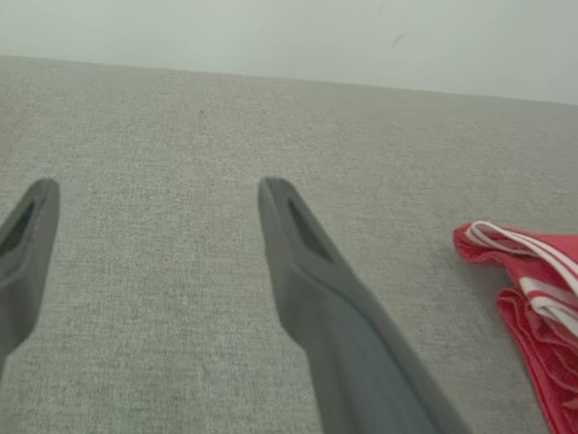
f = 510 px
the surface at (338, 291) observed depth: 0.08 m
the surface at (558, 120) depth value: 0.47 m
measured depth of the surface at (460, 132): 0.40 m
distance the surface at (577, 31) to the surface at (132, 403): 0.67 m
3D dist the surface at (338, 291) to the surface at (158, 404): 0.13 m
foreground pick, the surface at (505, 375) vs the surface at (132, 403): the surface at (132, 403)
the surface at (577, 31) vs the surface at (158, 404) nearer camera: the surface at (158, 404)
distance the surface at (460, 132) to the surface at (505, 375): 0.21 m
